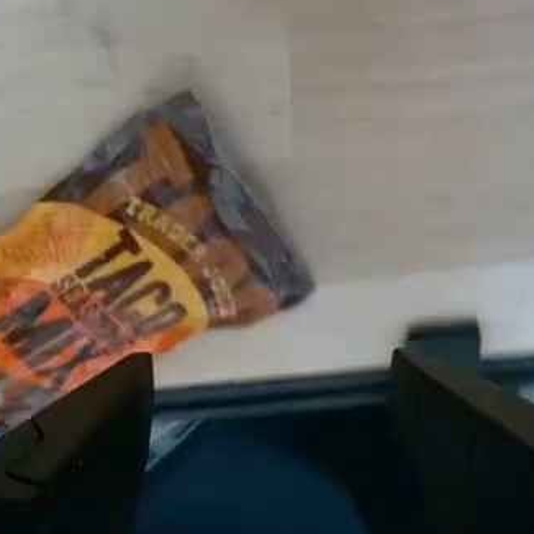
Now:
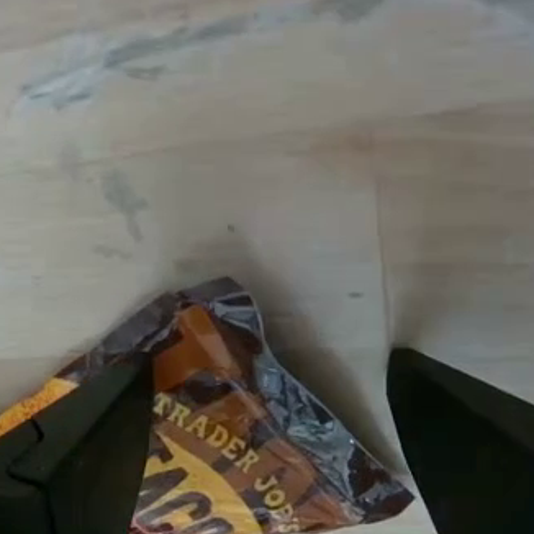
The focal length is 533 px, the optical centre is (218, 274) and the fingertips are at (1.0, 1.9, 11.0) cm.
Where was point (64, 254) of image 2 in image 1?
[51, 87]
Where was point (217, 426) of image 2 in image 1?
[175, 224]
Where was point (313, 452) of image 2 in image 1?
[248, 246]
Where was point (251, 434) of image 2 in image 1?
[201, 231]
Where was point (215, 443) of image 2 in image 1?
[174, 237]
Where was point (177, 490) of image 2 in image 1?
[145, 279]
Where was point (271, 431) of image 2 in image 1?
[216, 229]
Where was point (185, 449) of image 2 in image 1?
[152, 243]
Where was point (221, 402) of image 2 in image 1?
[180, 203]
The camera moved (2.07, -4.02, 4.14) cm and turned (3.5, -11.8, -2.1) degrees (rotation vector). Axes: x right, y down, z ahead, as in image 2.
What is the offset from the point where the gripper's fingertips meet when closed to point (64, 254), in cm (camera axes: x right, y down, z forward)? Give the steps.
In image 1: (51, 87)
Lens distortion: small
Without the rotation = (51, 87) rotated by (-3.5, 11.8, 2.1) degrees = (174, 126)
Parallax in y = 126 - 254 = -128 px
Pixels from centre = 126 - 274 = -148 px
Depth = (focal length × move down - pixels from centre × move ahead) / parallax = (533 × (-4.02) - (-148) × 4.14) / (-128) = (-2142.66 - (-612.72)) / (-128) = -1529.94 / (-128) = 12.0 cm
Right of the camera = (x - centre x) × depth / focal length = (64 - 218) × 12.0 / 533 = -3.5 cm
Down from the camera = (y - centre y) × depth / focal length = (254 - 274) × 12.0 / 533 = -0.5 cm
Offset = (right, down, depth) - fingertips = (-3.5, -0.5, 12.0) - (1.0, 1.9, 11.0) = (-4.5, -2.4, 1.0) cm
Between the fingers? no
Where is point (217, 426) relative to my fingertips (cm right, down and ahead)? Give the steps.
In image 1: (175, 224)
Lens distortion: small
Without the rotation = (175, 224) rotated by (-3.5, 11.8, 2.1) degrees = (286, 257)
Parallax in y = 257 - 426 = -169 px
Pixels from centre = 257 - 274 = -17 px
Depth = (focal length × move down - pixels from centre × move ahead) / parallax = (533 × (-4.02) - (-17) × 4.14) / (-169) = (-2142.66 - (-70.38)) / (-169) = -2072.28 / (-169) = 12.3 cm
Right of the camera = (x - centre x) × depth / focal length = (217 - 218) × 12.3 / 533 = 0.0 cm
Down from the camera = (y - centre y) × depth / focal length = (426 - 274) × 12.3 / 533 = 3.5 cm
Offset = (right, down, depth) - fingertips = (0.0, 3.5, 12.3) - (1.0, 1.9, 11.0) = (-1.0, 1.6, 1.3) cm
Between the fingers? no
